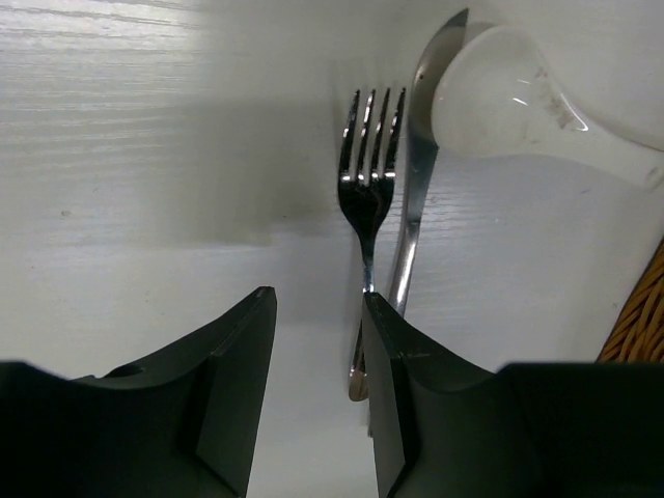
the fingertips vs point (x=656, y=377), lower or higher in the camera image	Higher
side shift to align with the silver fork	Right by 0.019 meters
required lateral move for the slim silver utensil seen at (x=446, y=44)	Right
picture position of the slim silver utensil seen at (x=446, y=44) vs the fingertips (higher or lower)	Higher
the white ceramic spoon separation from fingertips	0.094 meters
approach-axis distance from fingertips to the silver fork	0.038 meters
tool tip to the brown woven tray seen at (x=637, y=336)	0.192 meters
